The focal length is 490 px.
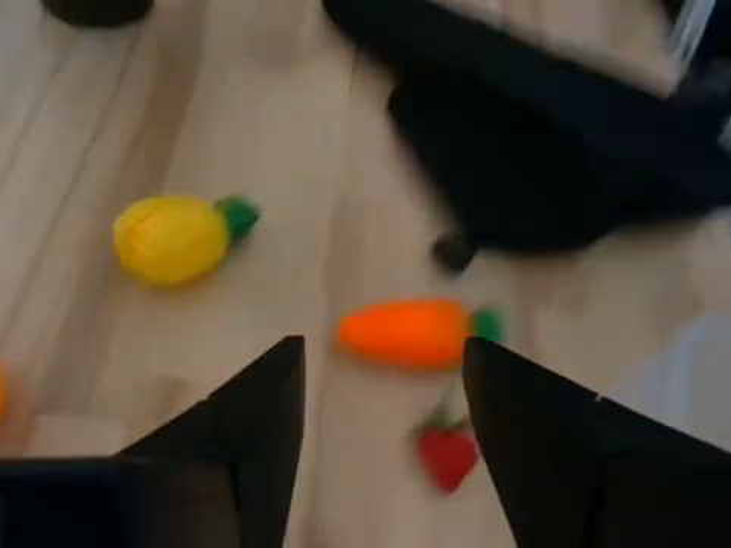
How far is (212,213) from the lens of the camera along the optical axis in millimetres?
261

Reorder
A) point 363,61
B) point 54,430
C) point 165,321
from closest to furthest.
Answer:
1. point 54,430
2. point 165,321
3. point 363,61

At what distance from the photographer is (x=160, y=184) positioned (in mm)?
298

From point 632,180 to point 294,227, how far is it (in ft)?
0.714

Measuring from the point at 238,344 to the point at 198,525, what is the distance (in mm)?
223

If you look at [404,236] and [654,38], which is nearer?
[404,236]

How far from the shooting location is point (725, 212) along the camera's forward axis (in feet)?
1.339

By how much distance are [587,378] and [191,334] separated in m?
0.237

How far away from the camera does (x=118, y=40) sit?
1.129 feet

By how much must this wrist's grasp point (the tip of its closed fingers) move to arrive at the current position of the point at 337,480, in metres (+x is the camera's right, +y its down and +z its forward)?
(-0.019, 0.083, 0.134)

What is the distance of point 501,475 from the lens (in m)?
0.089

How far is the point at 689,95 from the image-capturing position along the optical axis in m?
0.372

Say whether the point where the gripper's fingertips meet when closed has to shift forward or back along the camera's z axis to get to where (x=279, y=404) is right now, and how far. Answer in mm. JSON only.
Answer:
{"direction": "back", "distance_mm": 33}

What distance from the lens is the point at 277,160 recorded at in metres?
0.329

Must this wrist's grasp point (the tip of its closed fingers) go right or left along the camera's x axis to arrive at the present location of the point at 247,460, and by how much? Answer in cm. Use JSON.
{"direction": "left", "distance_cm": 2.0}

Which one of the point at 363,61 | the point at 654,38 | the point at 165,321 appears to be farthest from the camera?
the point at 654,38

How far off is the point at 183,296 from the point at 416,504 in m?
0.165

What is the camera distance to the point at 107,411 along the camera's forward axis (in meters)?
0.231

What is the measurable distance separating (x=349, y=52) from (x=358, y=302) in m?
0.221

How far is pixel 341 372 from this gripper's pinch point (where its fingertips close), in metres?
0.166

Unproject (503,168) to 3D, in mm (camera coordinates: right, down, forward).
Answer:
(93, -72, 341)

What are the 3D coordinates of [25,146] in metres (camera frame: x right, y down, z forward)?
(-0.206, -0.077, 0.287)

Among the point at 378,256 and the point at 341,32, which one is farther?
the point at 341,32

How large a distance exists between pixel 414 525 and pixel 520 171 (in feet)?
0.760

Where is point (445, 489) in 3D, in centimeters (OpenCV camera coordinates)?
(4.1, 11.0, 25.2)

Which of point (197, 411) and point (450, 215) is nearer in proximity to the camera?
point (197, 411)

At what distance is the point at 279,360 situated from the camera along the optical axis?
0.091 meters
